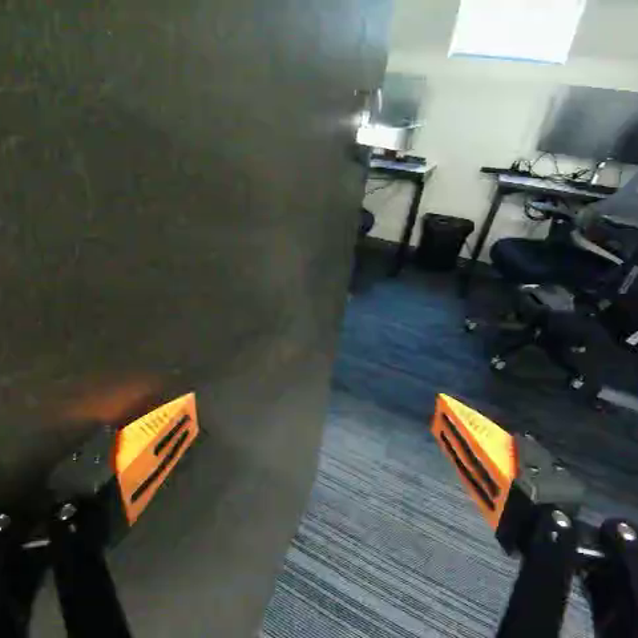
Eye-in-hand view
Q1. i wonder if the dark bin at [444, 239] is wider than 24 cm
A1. yes

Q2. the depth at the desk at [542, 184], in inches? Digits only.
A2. 78.3

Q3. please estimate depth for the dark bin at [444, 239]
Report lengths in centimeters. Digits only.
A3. 253.6

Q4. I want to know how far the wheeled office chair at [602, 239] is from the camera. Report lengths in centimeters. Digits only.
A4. 143.7

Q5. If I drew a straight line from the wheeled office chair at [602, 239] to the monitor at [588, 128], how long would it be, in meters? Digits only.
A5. 1.052

